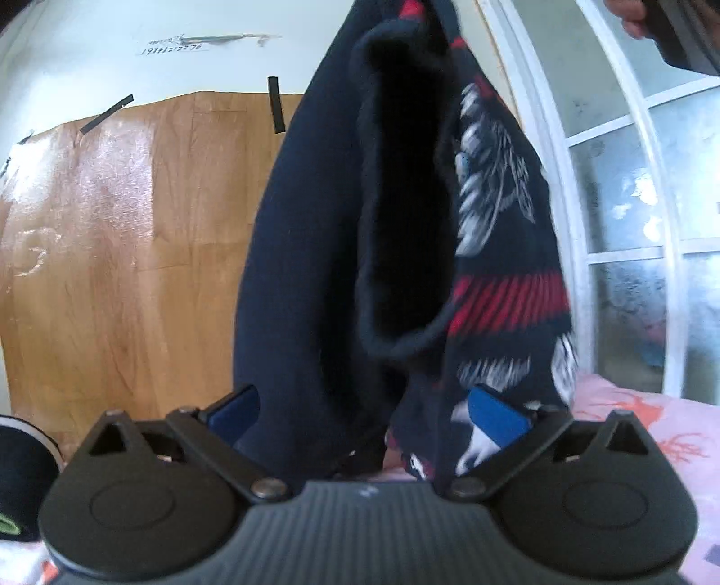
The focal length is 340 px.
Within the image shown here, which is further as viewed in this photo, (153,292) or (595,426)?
(153,292)

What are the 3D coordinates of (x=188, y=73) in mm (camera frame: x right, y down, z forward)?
(-300, -397, 400)

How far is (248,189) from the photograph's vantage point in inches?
18.03

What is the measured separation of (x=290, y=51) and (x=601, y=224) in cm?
71.9

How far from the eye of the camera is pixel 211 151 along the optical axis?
435 mm

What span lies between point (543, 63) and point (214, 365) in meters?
0.98

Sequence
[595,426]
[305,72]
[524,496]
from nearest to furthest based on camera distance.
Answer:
[524,496]
[595,426]
[305,72]

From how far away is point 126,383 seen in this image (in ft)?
1.29

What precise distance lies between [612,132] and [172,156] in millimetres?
841

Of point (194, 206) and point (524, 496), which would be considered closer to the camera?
point (524, 496)

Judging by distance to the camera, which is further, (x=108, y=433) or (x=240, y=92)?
(x=240, y=92)

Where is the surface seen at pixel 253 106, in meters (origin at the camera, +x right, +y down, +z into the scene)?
(-0.187, -0.332, 0.454)

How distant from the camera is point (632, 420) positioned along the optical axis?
2.75 inches

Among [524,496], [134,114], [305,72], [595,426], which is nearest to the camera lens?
[524,496]

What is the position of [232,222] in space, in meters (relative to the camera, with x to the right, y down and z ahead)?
(-0.195, -0.126, 0.450)

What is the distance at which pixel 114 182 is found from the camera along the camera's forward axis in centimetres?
38.2

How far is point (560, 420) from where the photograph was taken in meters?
0.08

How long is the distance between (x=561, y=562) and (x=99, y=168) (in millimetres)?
622

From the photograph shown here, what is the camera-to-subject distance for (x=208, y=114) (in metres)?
0.43

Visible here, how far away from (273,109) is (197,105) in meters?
0.13

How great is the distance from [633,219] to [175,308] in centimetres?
84.3

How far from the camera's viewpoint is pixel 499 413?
0.10m

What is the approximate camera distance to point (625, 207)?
528mm
